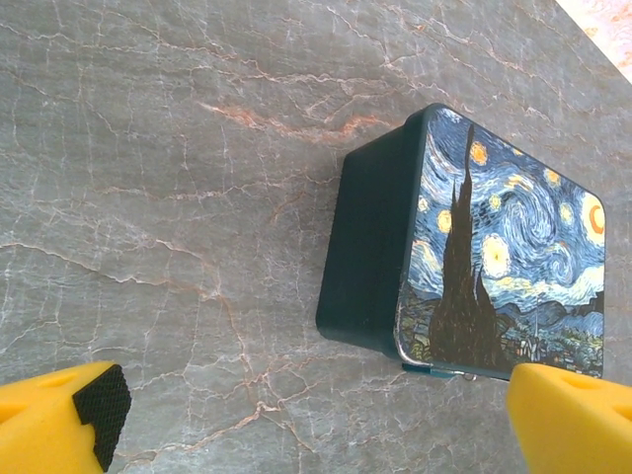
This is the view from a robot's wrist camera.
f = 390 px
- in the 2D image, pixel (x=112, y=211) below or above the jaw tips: above
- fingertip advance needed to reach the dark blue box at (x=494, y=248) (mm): 113
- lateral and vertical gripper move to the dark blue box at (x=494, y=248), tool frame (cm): 9.3 to the right; 2.2 down
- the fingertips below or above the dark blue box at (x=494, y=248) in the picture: below
